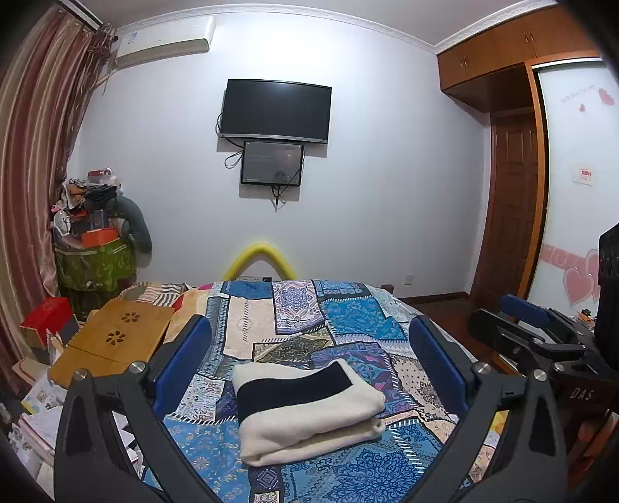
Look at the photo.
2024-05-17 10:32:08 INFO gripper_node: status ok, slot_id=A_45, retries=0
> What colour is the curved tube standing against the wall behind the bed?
The curved tube is yellow.
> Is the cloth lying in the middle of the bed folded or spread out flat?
The cloth is folded.
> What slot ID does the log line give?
The slot ID is A_45.
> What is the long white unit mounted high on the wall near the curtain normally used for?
Cooling or heating the room
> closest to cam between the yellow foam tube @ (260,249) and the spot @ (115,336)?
spot @ (115,336)
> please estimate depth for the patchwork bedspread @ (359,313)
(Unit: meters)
0.85
